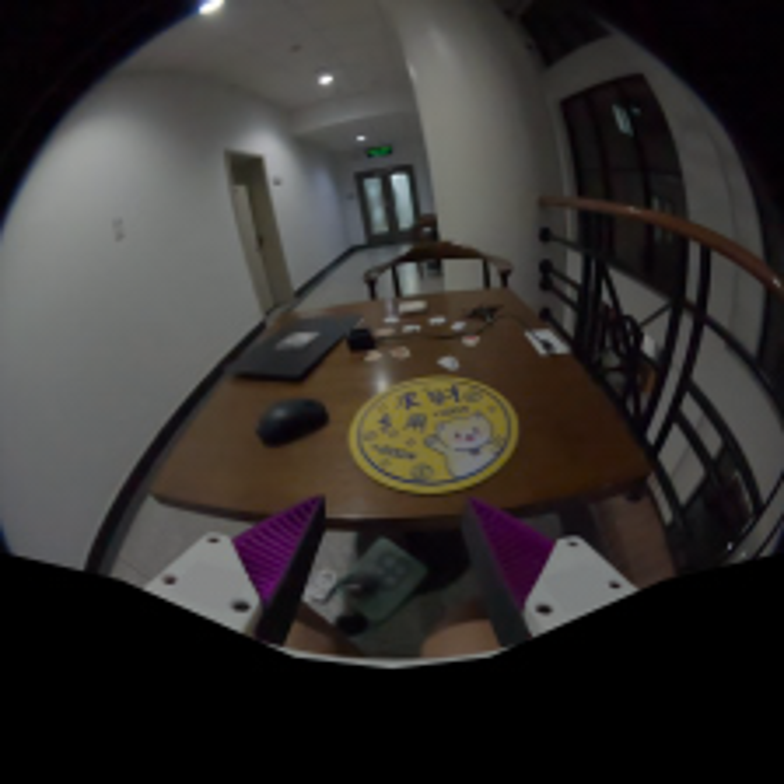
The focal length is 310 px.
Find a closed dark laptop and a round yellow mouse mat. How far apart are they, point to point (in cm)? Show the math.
Closed dark laptop: at (288, 351), depth ~ 64.7 cm
Round yellow mouse mat: at (428, 435), depth ~ 38.1 cm
Difference across the image ~ 30.9 cm
Depth difference = 64.7 - 38.1 = 26.6 cm
Distance = sqrt(difference across the image**2 + depth difference**2) = sqrt(30.9**2 + 26.6**2) = 40.8 cm
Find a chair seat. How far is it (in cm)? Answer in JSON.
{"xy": [393, 596], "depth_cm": 83.6}
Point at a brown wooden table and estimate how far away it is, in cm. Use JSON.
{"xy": [526, 379], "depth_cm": 44.9}
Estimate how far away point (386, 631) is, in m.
0.746
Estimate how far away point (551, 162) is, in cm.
115.0
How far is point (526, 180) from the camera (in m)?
1.201
